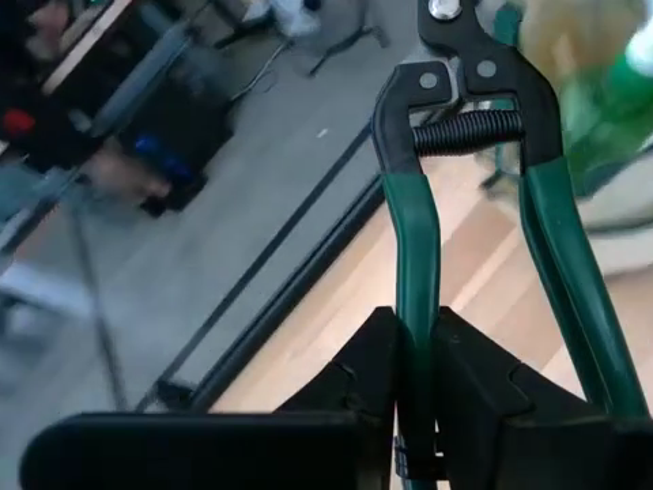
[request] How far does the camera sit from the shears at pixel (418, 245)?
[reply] 0.10 meters
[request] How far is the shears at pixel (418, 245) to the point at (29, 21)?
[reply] 2.78 meters
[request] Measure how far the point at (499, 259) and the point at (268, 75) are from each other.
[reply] 2.78 meters
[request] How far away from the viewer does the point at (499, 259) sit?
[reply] 0.36 meters
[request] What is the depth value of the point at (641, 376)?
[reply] 0.26 meters
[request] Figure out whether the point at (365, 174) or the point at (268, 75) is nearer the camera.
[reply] The point at (365, 174)
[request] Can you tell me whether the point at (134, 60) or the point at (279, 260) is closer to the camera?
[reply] The point at (279, 260)
